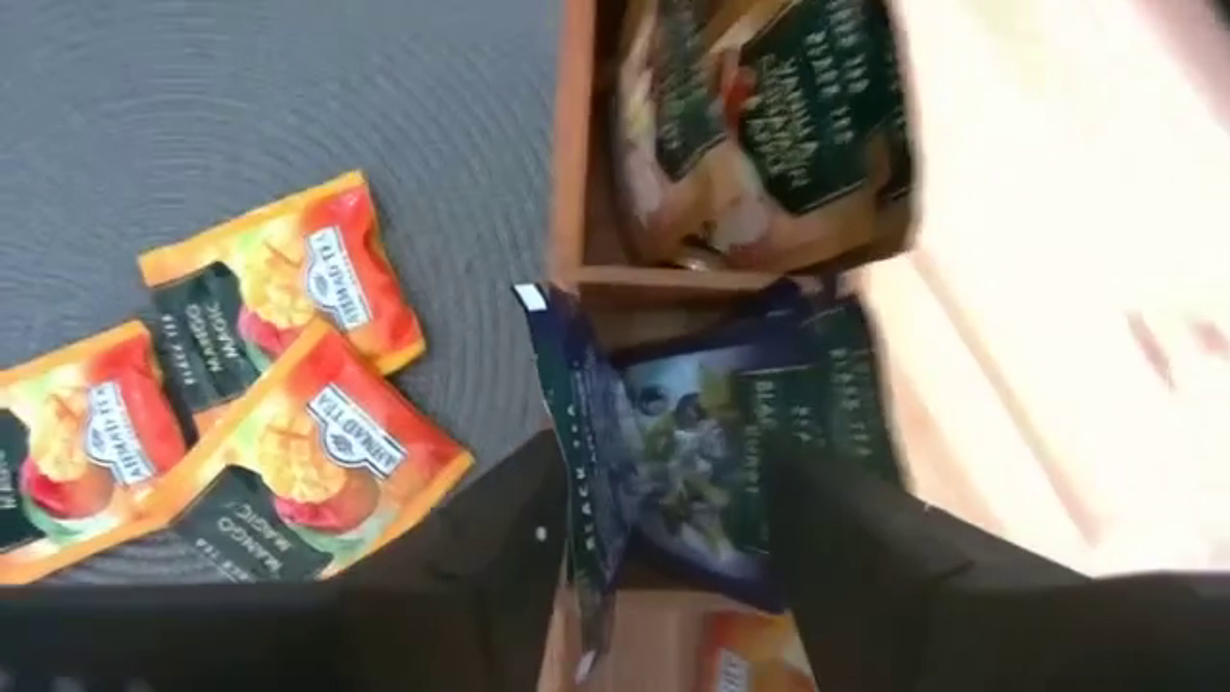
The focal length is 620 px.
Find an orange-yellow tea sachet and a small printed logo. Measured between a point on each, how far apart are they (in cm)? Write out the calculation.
Orange-yellow tea sachet: pixel (289, 266), depth ≈ 19.2 cm
Small printed logo: pixel (360, 444), depth ≈ 18.5 cm
Gap across the image ≈ 6.0 cm
Depth gap = 19.2 − 18.5 = 0.7 cm
Straight-line distance = √(gap across the image² + depth gap²) = √(6.0² + 0.7²) = 6.0 cm
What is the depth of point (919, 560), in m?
0.063
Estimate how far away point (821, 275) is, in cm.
13.4
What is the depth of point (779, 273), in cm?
14.2
